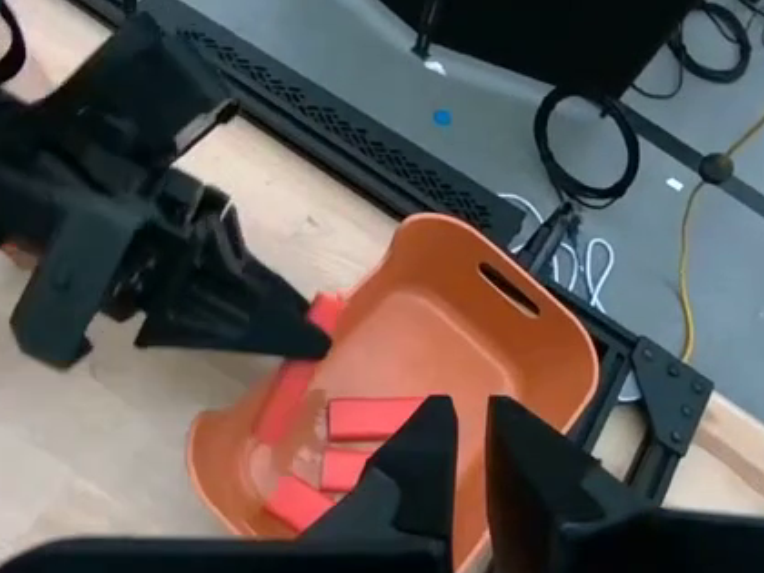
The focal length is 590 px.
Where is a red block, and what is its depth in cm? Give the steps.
Position in the image: (295, 502)
Edge pixels: (286, 523), (309, 487)
Span in pixels = √((309 − 286)² + (523 − 487)²) = 43 px
Actual span ≈ 2.4 cm
Depth = focal length × actual span ÷ span in pixels = 590 × 2.4 ÷ 43 = 32.9 cm
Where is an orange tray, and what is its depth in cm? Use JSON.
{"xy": [453, 328], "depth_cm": 40.2}
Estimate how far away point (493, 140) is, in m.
1.533
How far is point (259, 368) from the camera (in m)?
0.374
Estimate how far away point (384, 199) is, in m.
0.417
